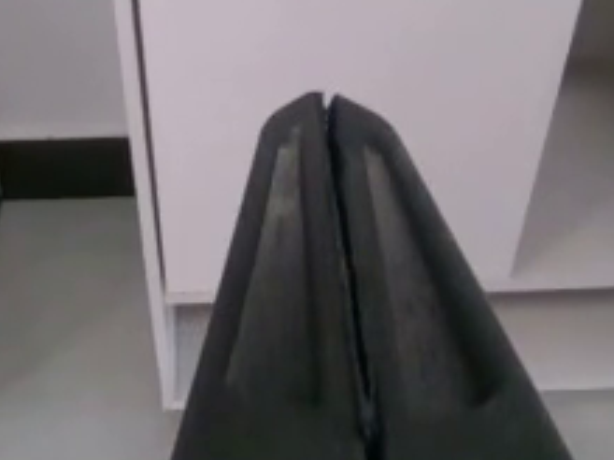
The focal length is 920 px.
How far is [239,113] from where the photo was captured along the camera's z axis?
0.53 meters

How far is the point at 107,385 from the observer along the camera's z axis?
2.406 feet

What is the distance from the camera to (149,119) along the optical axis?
532 millimetres

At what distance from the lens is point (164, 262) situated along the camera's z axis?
60.9 cm

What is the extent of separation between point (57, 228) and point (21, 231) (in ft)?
0.11

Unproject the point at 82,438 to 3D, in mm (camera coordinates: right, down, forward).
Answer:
(-171, 157, 699)

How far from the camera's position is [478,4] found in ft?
1.62

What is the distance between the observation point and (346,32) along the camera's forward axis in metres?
0.50

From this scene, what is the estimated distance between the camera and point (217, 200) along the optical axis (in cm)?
57.5

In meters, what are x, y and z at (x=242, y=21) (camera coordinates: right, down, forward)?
(-0.035, -0.113, 0.486)

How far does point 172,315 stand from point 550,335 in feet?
1.00

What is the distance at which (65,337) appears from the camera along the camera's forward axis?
764 mm

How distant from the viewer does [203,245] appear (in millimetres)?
601

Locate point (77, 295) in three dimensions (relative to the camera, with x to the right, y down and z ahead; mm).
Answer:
(-201, 56, 792)

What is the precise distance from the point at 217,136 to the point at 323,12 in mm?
101
